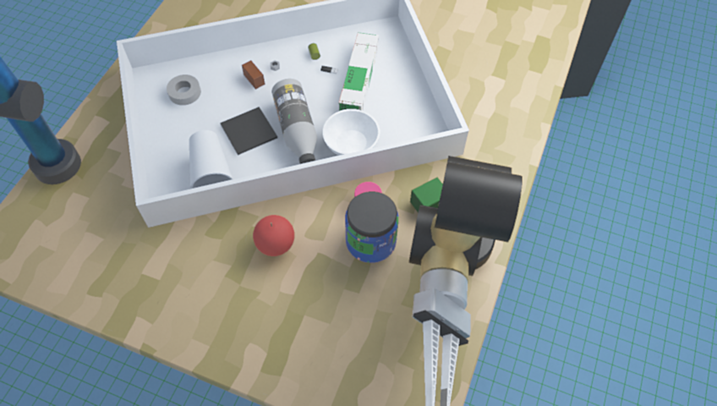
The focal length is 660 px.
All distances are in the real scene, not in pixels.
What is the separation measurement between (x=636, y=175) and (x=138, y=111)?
1626mm

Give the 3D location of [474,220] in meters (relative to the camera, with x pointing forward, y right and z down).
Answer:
(0.826, 0.146, 0.022)

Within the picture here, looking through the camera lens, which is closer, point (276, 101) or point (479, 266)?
point (479, 266)

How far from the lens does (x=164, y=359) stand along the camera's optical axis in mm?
1053

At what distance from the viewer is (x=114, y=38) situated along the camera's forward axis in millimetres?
2519

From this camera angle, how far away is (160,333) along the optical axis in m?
1.076

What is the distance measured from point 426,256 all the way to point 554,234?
123.9 cm

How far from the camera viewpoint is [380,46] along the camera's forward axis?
55.40 inches

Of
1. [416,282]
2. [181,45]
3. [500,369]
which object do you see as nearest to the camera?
[416,282]

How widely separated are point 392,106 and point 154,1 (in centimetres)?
169.1

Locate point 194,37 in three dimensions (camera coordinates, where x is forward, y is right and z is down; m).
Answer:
(1.351, -0.338, -0.340)

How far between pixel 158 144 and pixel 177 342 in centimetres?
40.8

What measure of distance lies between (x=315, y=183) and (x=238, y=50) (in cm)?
39.1

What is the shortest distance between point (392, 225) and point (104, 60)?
1810mm

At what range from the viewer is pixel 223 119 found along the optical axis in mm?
1304

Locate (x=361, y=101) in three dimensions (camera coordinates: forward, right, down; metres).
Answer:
(1.277, 0.006, -0.196)

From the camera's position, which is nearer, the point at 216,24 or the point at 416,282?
the point at 416,282

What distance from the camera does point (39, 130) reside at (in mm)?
1130

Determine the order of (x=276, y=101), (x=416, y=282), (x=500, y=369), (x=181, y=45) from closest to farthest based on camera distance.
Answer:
(x=416, y=282) → (x=276, y=101) → (x=181, y=45) → (x=500, y=369)

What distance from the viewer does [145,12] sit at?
259.3 cm

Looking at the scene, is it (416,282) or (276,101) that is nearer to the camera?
(416,282)

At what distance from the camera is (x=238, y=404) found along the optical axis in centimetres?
179.7

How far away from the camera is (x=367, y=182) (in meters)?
1.185
